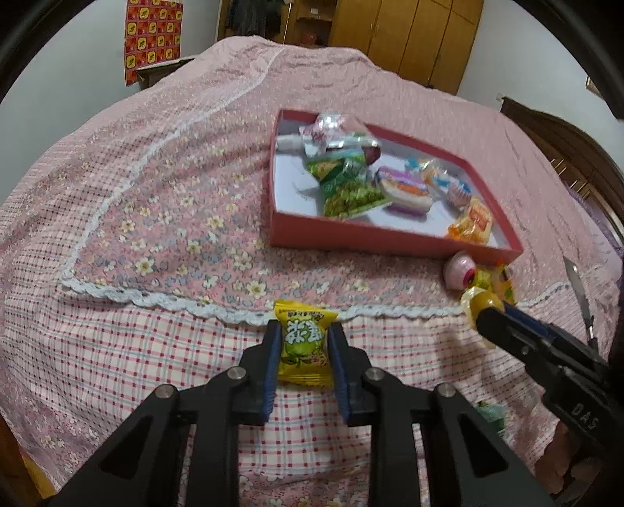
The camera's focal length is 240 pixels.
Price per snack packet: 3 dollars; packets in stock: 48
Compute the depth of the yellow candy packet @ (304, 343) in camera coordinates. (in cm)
Approx. 11.2 cm.
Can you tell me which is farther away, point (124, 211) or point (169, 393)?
Point (124, 211).
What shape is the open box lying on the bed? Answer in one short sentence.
The open box is rectangular.
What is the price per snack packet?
3 dollars
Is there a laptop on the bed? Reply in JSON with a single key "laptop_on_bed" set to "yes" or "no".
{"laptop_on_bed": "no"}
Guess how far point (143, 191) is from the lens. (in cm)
Approx. 15.5 cm.
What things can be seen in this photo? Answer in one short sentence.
There is a bed with a pink patterned cover, an open box of wrapped snacks, a yellow packet, black grippers and wooden cupboards.
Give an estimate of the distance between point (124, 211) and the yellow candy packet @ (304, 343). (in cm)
Approx. 15.8 cm.
